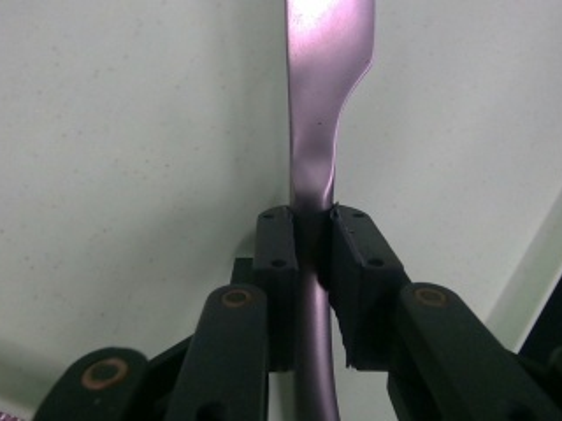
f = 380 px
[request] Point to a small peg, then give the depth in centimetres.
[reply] Not in frame
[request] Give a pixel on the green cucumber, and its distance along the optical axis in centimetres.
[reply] Can't see any green cucumber
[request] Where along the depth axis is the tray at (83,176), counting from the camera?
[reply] 10.3 cm
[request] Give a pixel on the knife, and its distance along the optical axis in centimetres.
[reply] (329,114), 8.9 cm
